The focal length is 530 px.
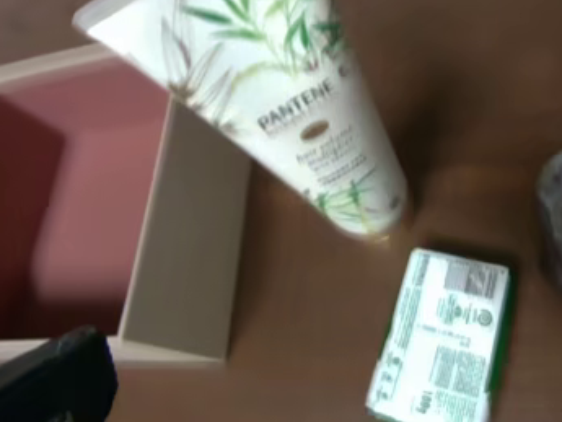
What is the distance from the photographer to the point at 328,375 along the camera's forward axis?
30.4cm

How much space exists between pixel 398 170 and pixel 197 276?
131 millimetres

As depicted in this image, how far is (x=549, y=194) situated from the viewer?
0.191 m

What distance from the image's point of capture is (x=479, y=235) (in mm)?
292

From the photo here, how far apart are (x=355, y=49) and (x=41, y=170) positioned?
0.893ft

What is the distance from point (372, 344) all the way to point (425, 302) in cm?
4.7

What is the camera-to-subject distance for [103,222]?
428 mm

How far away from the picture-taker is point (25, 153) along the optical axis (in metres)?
0.444

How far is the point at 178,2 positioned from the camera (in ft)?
0.541

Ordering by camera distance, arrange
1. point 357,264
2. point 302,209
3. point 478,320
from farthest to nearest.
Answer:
1. point 302,209
2. point 357,264
3. point 478,320

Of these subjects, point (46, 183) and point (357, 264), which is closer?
point (357, 264)

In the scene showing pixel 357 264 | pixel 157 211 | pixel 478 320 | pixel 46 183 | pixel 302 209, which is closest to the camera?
pixel 478 320

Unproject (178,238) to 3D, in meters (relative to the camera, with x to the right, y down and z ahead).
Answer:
(-0.055, 0.015, 0.301)

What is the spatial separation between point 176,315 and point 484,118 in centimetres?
21.6

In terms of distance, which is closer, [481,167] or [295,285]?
[481,167]

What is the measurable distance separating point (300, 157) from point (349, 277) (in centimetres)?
11.9

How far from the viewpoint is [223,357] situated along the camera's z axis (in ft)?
1.103

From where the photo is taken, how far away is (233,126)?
20.4cm

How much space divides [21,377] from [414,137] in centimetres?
28.9

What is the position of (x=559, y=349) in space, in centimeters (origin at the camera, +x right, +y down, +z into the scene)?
(14.0, 7.0, 25.3)

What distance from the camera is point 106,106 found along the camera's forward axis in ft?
1.380

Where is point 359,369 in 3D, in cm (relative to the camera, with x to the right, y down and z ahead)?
(4.4, 8.8, 29.7)

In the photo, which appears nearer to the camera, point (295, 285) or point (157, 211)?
point (157, 211)
